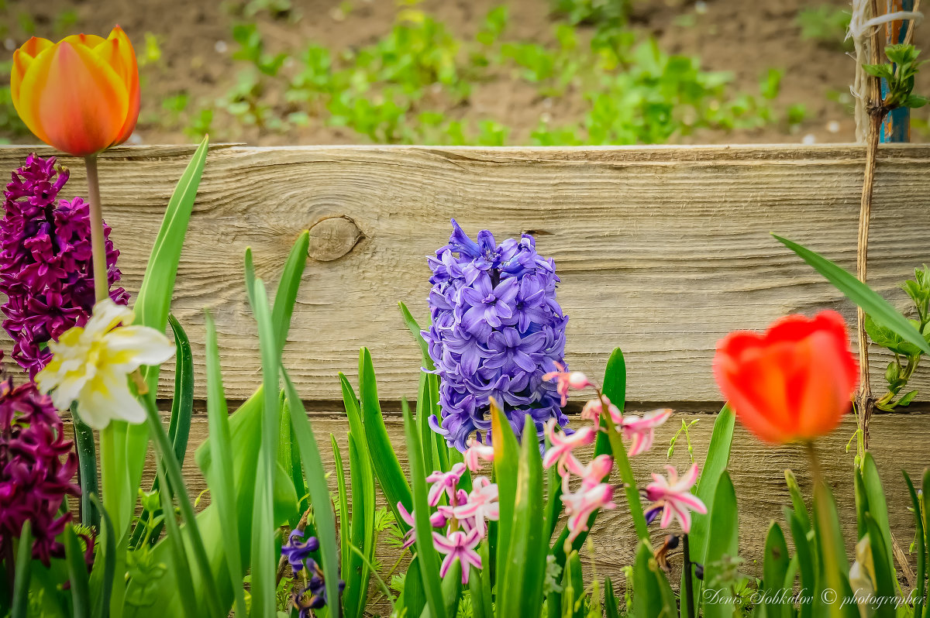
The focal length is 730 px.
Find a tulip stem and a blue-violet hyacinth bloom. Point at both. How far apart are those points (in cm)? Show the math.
Tulip stem: pixel (97, 229), depth ≈ 37.9 cm
Blue-violet hyacinth bloom: pixel (494, 334), depth ≈ 39.6 cm
Offset across the image ≈ 21.3 cm
Depth offset = 39.6 - 37.9 = 1.7 cm
Distance = √(offset across the image² + depth offset²) = √(21.3² + 1.7²) = 21.4 cm
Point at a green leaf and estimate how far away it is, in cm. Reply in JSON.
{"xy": [157, 312], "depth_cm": 39.7}
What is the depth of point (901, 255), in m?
0.591
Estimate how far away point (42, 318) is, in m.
0.419
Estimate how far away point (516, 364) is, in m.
0.396
